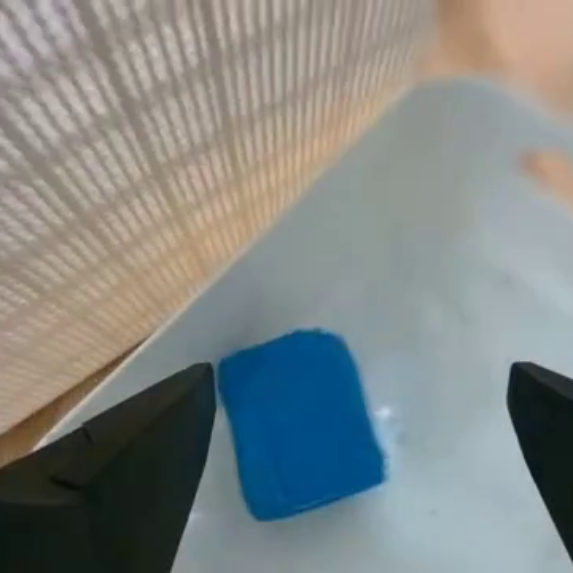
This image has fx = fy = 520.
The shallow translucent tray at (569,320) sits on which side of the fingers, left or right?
right
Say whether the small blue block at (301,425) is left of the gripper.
yes
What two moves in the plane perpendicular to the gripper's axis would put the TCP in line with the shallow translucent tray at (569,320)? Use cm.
10.1 cm to the right, 3.5 cm down
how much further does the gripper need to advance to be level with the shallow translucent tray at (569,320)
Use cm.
approx. 11.4 cm
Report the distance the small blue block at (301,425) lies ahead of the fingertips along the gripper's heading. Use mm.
approx. 44 mm
